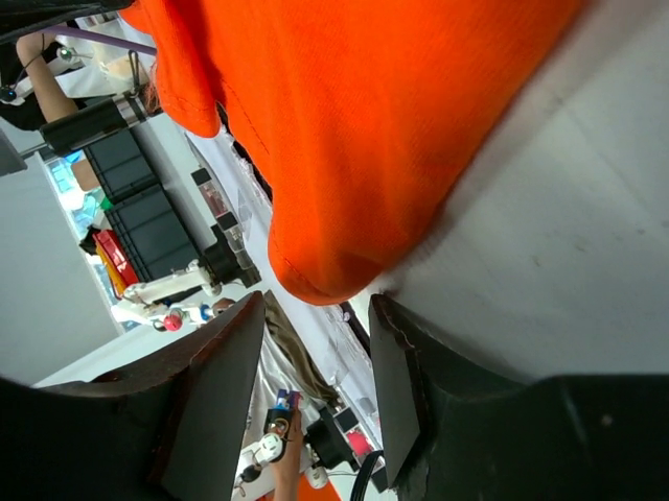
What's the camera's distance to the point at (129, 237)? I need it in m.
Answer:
2.274 m.
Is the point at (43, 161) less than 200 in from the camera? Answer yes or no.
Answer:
Yes.
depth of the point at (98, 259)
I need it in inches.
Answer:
97.5 in.
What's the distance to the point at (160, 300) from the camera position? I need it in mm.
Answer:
1092 mm.
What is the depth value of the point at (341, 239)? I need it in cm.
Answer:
10.3 cm.
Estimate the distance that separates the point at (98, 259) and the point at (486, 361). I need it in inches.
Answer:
110.2 in.
